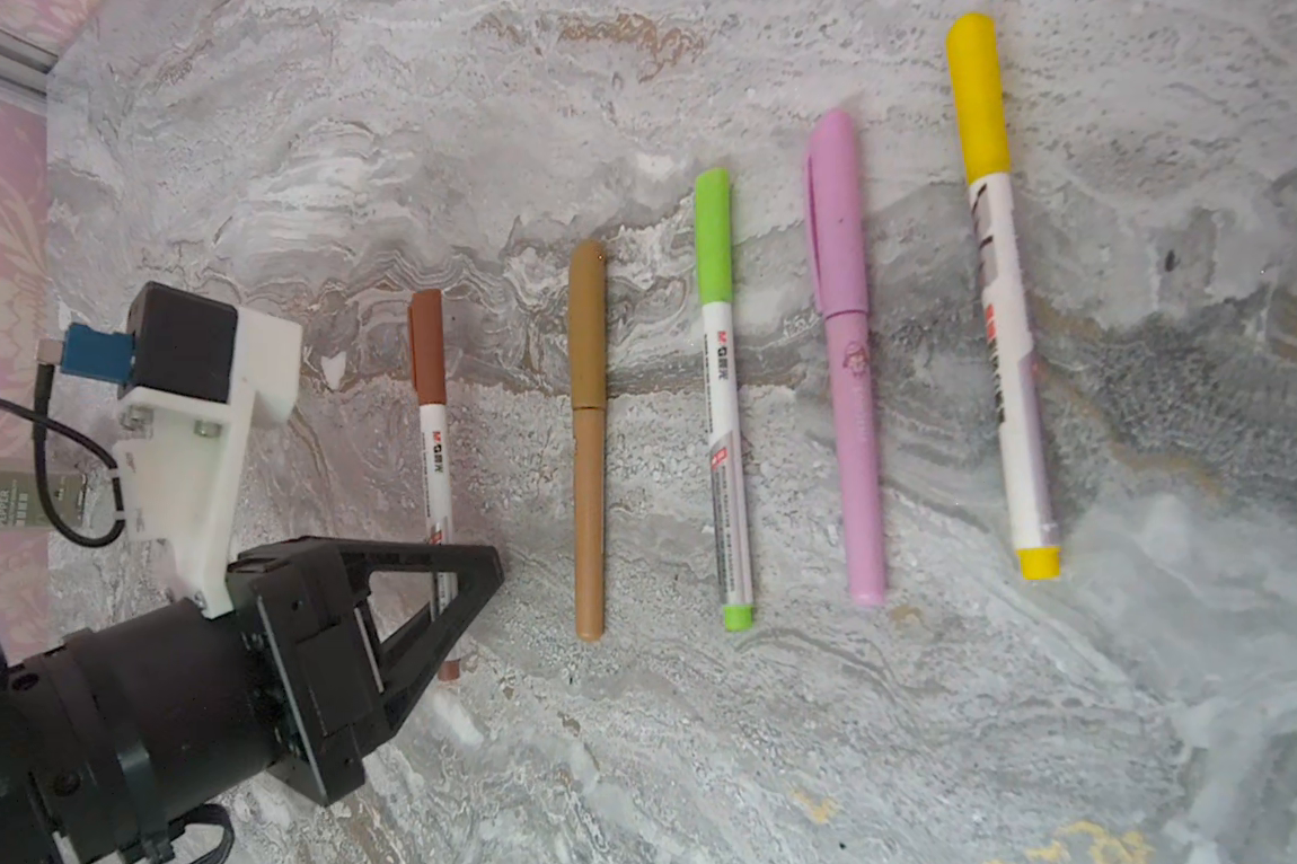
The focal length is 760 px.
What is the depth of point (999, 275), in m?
0.198
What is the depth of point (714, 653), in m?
0.257
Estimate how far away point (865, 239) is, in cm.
23.1
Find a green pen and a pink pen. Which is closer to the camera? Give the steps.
Green pen: at (714, 191), depth ≈ 25.1 cm
Pink pen: at (835, 158), depth ≈ 22.6 cm
Depths: 22.6 < 25.1
Answer: pink pen
